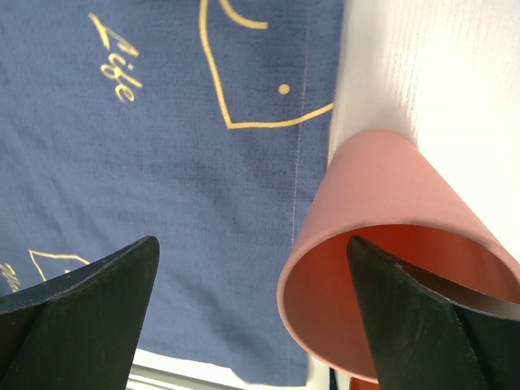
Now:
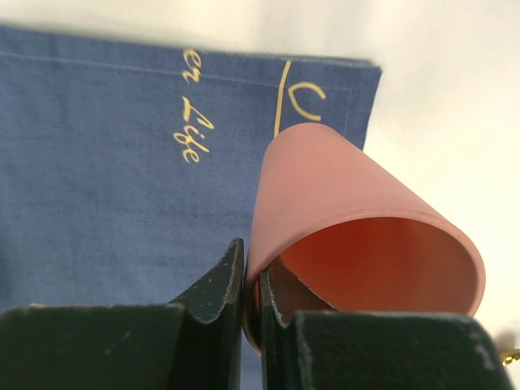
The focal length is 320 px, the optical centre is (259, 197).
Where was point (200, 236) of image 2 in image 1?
[153, 191]
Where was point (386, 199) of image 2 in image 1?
moved
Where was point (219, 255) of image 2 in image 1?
[178, 213]
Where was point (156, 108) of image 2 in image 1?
[74, 35]
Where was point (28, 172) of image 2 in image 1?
out of view
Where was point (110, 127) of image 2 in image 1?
[37, 64]
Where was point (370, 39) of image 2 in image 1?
out of view
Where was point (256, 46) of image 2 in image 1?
out of view
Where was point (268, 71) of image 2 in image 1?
out of view
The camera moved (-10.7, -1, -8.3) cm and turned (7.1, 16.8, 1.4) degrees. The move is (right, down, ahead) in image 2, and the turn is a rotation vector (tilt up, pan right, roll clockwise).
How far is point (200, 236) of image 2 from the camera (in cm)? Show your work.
Match in image 1: (153, 191)
Lens distortion: small
With the camera's turn undone = (153, 191) rotated by (-7.1, -16.8, -1.4) degrees = (33, 238)
Disparity in x = 33 - 200 = -167 px
Pixels from centre = 33 - 259 = -226 px
Depth = (focal length · move right - pixels from centre · move ahead) / disparity = (320 · (-10.7) - (-226) · (-8.3)) / (-167) = (-3424 - 1875.8) / (-167) = -5299.8 / (-167) = 31.7 cm
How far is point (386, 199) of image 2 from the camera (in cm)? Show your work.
Match in image 1: it moved, so can't triangulate
Estimated depth ≈ 10.6 cm
